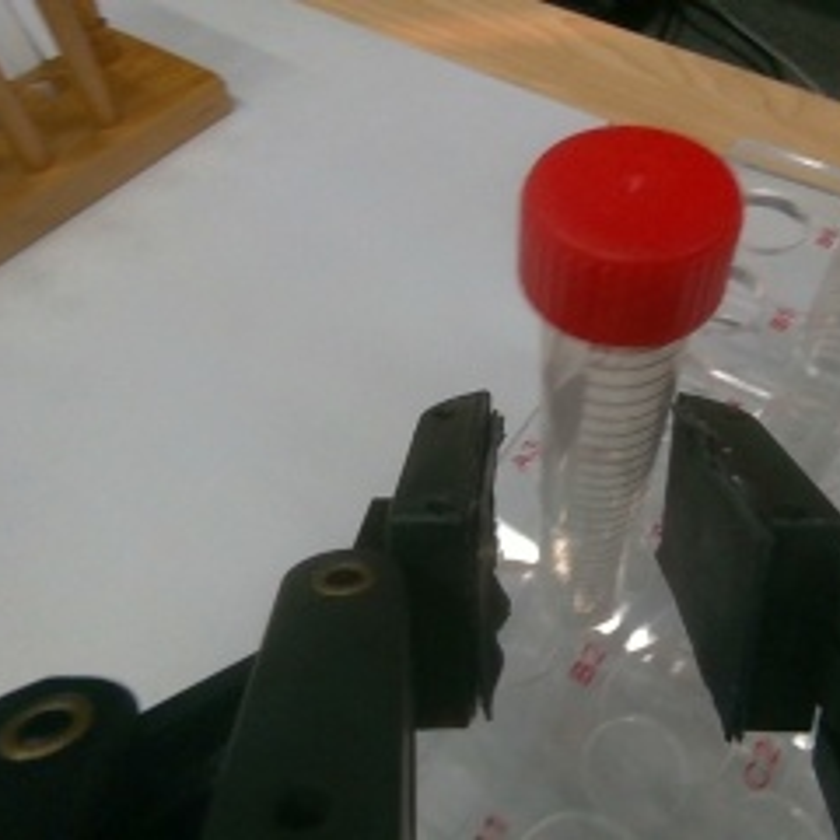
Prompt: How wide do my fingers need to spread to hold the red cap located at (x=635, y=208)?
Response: 1.9 centimeters

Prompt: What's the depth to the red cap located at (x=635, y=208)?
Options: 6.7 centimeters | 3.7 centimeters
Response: 6.7 centimeters

